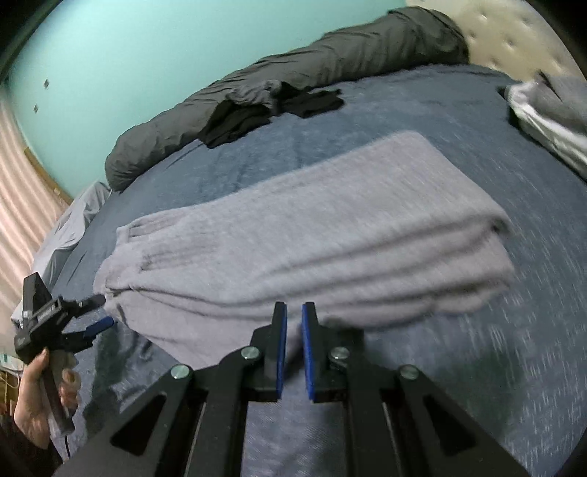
Operator: In this picture, how far from the camera is point (x=293, y=270) in inches? Format: JSON
Robot: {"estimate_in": 7.0}
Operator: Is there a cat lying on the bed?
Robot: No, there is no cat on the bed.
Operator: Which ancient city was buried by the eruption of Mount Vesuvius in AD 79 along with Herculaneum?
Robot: Pompeii
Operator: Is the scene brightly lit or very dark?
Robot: Brightly lit
Operator: Determine whether point (x=348, y=389) is positioned farther from the camera than the dark rolled duvet at pixel (x=293, y=62). Format: JSON
Robot: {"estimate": false}
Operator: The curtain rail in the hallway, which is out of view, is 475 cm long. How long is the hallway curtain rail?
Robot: The hallway curtain rail is 475 cm long.
Operator: Tell me how far into the scene point (x=415, y=179) sits, measured from the camera. In inches, please. Format: JSON
Robot: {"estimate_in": 7.4}
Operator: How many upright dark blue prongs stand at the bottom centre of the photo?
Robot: There are two upright dark blue prongs.
Operator: Which is the more faraway one, point (x=337, y=133) or point (x=356, y=65)? Format: JSON
Robot: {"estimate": "point (x=356, y=65)"}
